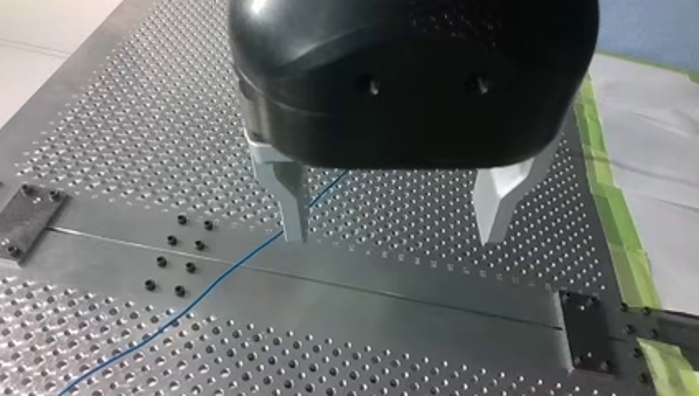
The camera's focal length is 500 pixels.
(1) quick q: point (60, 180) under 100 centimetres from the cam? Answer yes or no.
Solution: yes
